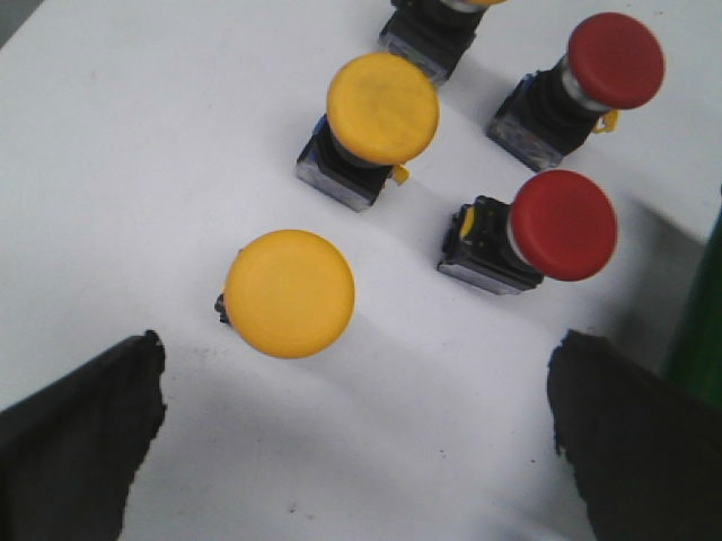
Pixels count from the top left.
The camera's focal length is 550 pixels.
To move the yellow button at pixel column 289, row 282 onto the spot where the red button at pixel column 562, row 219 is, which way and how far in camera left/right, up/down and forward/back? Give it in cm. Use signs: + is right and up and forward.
[8.9, 2.0, 2.5]

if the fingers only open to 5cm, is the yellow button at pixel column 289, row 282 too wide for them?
no

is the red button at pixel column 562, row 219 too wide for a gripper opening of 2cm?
yes

